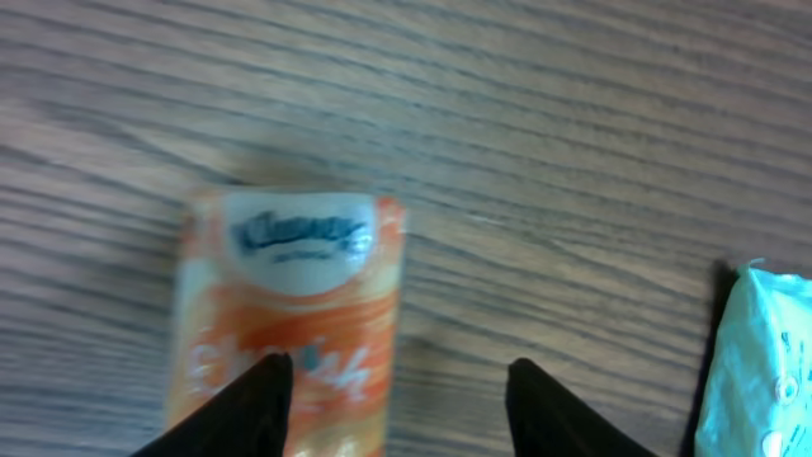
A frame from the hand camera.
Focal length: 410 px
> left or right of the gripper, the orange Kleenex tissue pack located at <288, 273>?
left
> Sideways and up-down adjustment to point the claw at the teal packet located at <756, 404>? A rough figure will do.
right: 0.12 m, down: 0.04 m
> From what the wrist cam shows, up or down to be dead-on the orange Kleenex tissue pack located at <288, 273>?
up
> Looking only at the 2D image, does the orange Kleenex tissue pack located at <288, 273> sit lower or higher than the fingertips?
higher
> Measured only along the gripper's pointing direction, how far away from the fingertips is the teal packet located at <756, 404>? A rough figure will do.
0.03 m
